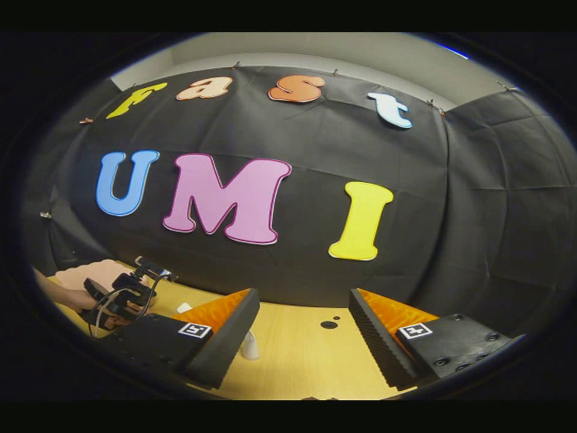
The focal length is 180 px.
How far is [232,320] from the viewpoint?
86 millimetres

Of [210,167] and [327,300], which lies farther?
[327,300]

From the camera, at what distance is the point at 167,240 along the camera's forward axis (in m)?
0.524

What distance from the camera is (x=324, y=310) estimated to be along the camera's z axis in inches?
22.92

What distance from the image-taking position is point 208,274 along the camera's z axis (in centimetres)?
55.4

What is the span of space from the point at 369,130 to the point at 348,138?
96 millimetres

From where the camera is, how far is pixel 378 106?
48.5cm

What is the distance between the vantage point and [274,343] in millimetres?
389

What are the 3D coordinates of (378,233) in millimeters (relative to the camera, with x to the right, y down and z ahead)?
(293, 57, 542)

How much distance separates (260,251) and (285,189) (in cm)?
22.2

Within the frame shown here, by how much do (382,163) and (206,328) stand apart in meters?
0.623

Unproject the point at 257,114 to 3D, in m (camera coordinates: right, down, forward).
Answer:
(-0.106, -0.373, 0.482)

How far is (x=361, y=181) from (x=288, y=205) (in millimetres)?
239

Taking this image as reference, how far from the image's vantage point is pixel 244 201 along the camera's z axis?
0.514 metres

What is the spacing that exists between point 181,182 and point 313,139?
434 mm

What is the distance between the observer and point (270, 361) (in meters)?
0.307

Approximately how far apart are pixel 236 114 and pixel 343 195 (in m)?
0.461

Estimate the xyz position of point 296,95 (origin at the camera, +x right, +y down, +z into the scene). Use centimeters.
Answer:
(1.4, -47.7, 48.1)

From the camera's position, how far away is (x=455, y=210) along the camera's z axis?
1.640 ft
